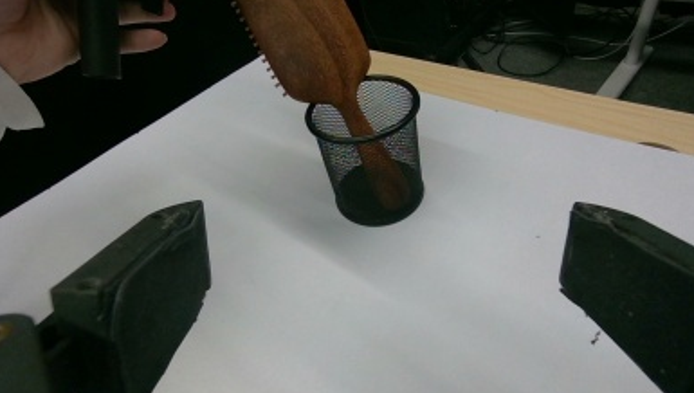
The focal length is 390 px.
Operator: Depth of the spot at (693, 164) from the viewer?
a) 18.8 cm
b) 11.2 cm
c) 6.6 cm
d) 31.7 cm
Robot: d
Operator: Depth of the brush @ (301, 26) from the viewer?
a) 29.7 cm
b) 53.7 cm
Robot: a
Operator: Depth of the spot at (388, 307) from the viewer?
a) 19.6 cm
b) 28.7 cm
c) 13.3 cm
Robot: b
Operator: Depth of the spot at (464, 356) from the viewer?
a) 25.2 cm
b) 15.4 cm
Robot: a
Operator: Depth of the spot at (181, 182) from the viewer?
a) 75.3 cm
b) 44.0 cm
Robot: b
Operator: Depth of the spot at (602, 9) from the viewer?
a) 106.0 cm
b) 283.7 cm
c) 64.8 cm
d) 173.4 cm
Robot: d
